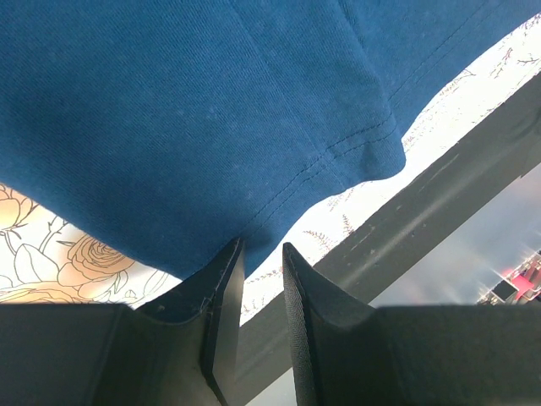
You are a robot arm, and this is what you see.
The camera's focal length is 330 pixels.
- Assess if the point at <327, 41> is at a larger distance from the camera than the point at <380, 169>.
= No.
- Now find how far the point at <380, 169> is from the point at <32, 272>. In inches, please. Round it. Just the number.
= 6
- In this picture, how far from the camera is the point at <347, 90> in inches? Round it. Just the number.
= 5
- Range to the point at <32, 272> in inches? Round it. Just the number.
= 5
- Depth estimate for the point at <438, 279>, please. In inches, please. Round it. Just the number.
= 15
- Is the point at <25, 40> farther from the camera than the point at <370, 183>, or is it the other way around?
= point at <370, 183>
